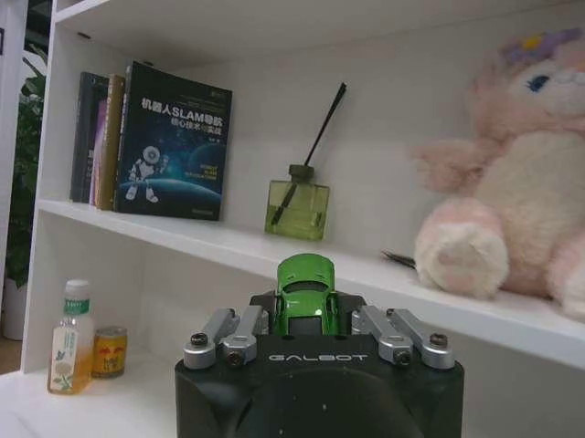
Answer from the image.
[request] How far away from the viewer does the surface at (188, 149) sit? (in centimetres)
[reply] The range from the camera to the surface at (188, 149) is 66.2cm.
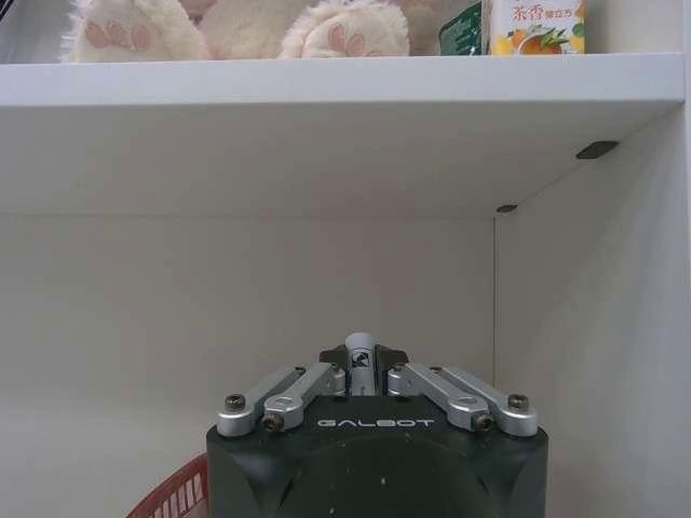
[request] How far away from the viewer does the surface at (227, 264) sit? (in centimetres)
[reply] The range from the camera to the surface at (227, 264) is 37.0cm.
